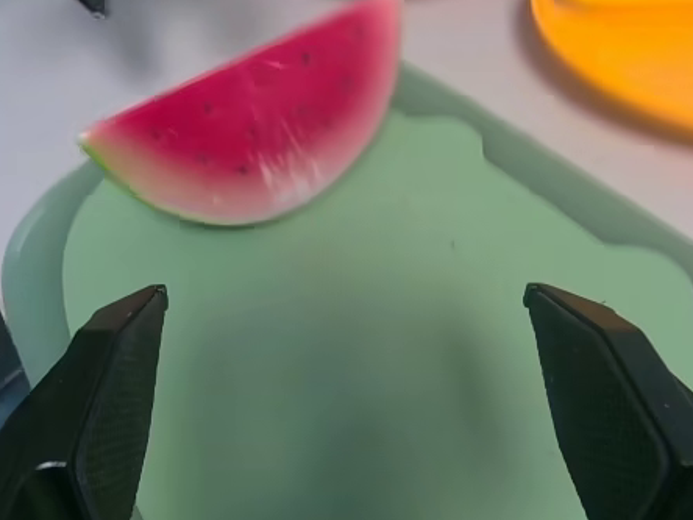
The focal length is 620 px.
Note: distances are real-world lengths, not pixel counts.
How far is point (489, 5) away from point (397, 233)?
164mm

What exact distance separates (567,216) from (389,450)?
0.12 meters

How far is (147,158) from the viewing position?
0.22 metres

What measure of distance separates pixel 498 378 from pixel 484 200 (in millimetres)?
78

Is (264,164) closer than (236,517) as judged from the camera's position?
No

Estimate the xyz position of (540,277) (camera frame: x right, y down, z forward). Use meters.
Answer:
(0.069, 0.006, 0.225)

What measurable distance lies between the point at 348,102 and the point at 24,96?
0.21 meters

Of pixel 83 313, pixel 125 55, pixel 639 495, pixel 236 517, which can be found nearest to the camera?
pixel 639 495

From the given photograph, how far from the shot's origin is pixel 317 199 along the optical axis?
0.26 meters

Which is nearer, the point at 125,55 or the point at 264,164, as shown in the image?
the point at 264,164

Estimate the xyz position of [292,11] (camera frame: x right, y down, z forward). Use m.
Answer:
(-0.032, -0.145, 0.359)

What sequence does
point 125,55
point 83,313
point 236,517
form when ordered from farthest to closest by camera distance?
point 125,55 → point 83,313 → point 236,517

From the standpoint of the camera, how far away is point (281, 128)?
0.24 meters

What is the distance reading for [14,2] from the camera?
1.341 feet

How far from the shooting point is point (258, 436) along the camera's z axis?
0.654ft

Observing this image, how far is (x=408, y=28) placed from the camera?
33.3cm

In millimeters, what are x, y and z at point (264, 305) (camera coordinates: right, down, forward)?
(-31, 17, 232)

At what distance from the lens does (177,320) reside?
0.759 feet

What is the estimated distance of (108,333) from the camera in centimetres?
10.0

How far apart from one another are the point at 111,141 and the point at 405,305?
11.9 centimetres

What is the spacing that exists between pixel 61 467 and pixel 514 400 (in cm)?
15.3

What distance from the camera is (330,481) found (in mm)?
188

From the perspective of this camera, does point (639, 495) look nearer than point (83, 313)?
Yes
